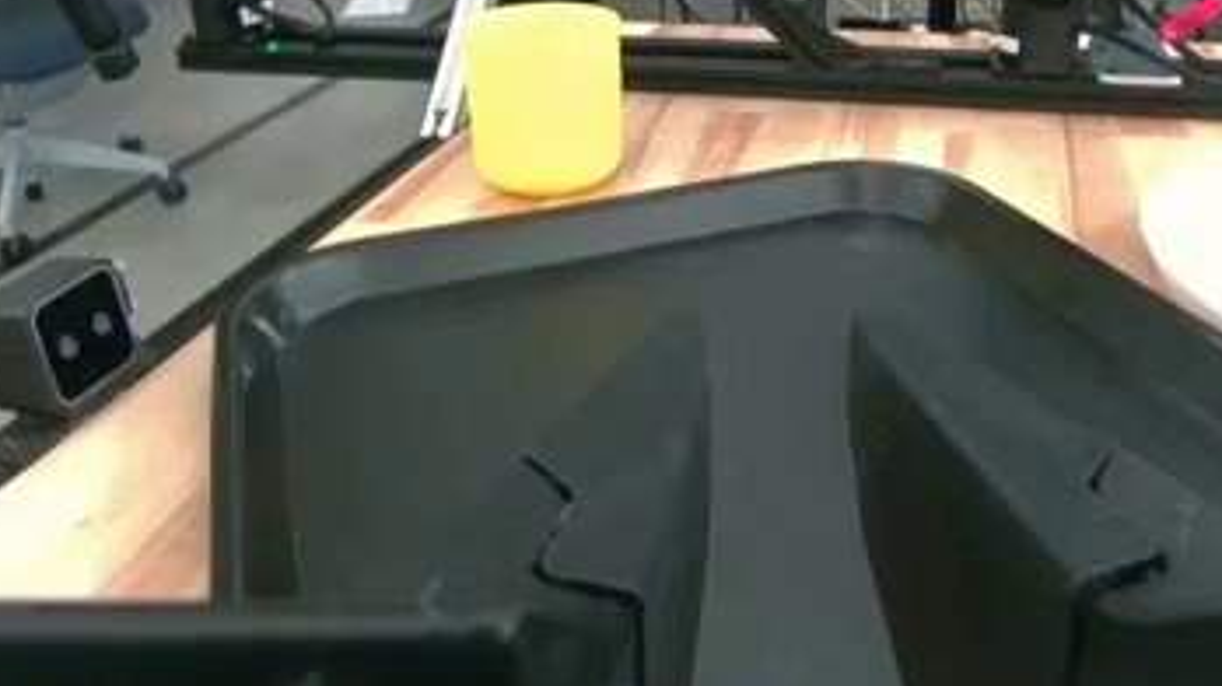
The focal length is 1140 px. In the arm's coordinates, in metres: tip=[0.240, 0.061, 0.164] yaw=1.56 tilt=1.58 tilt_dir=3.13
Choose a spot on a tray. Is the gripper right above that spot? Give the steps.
Tray: at (737, 253)
Where the gripper would land: below the picture
Error right in the picture ≈ -0.003 m
Error up in the picture ≈ 0.403 m
Picture right, in the arm's axes = (cos(yaw), sin(yaw)) = (cos(1.56), sin(1.56)) = (0.011, 1.000)
Picture up, in the arm's axes = (-sin(yaw), cos(yaw)) = (-1.000, 0.011)
Move = error right · picture right + error up · picture up = -0.003 · (0.011, 1.000) + 0.403 · (-1.000, 0.011) = (-0.403, 0.001) m
Goal = tip + move = (0.240, 0.061) + (-0.403, 0.001) = (-0.163, 0.062) m
Distance to move = √((-0.403)² + 0.001²) = 0.403 m
Lined up (within 0.02 m)? 0.403 ≥ 0.02, so no
